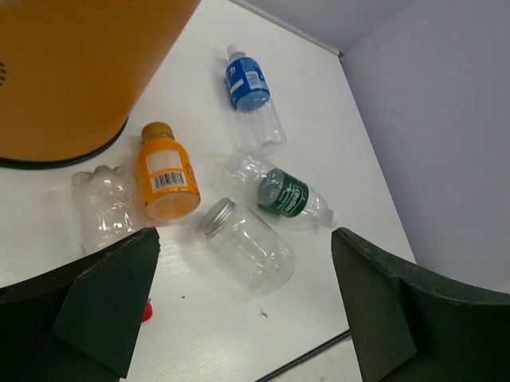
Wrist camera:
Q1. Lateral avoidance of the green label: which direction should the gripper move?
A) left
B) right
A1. A)

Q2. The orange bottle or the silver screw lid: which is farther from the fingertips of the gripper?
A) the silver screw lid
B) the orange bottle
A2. A)

